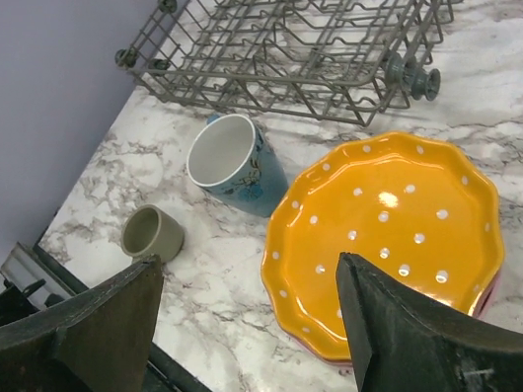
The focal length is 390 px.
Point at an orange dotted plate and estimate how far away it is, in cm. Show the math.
Location: (400, 200)
Endpoints: (263, 281), (497, 196)
Apparent size = sqrt((497 - 263)**2 + (281 - 196)**2) = 249 px
True size ~ 19.5 cm
Distance = focal length * true size / apparent size = 390 * 19.5 / 249 = 30.5 cm
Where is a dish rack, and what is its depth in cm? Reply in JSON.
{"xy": [335, 47], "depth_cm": 50.2}
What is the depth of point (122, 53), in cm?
60.4
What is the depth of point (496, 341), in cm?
6.6
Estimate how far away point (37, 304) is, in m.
0.57
